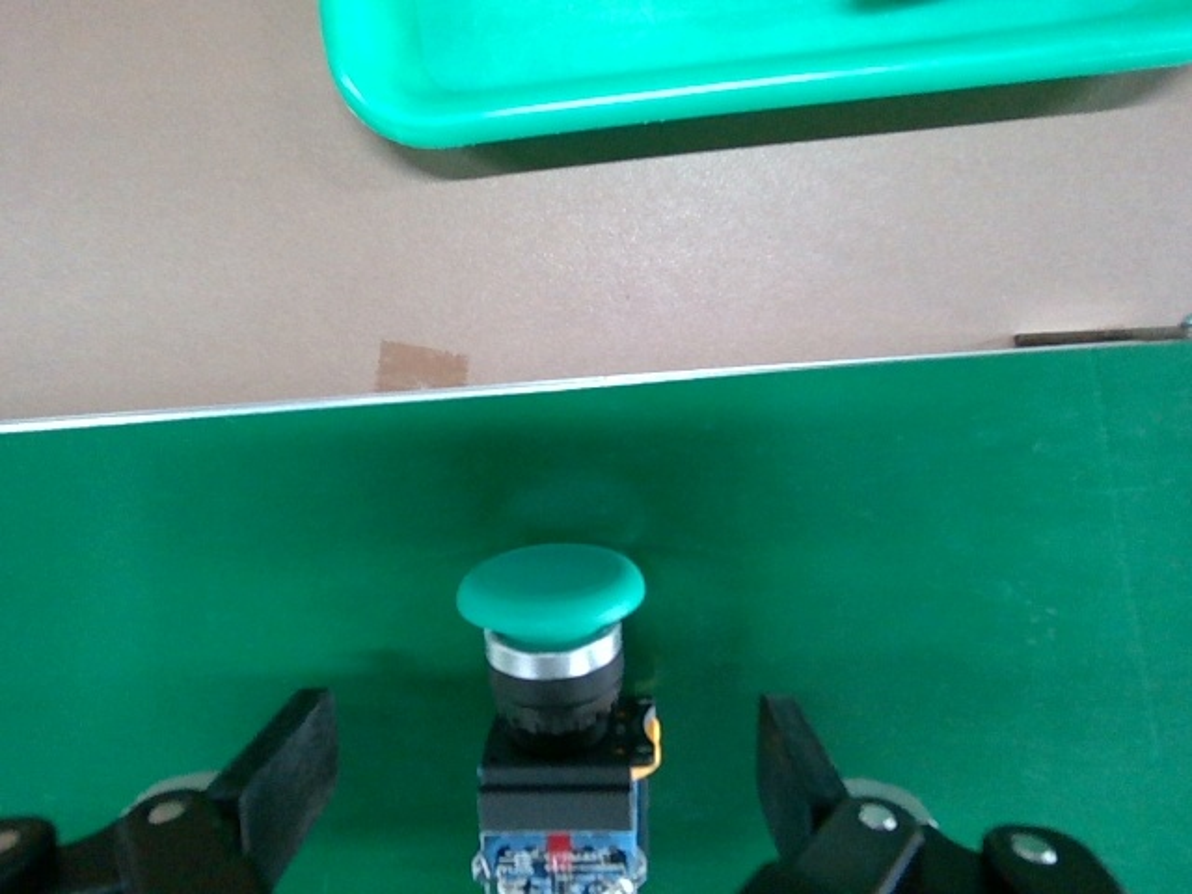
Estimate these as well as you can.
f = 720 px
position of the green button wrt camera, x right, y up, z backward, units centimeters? (-1.0, -2.9, -14.6)
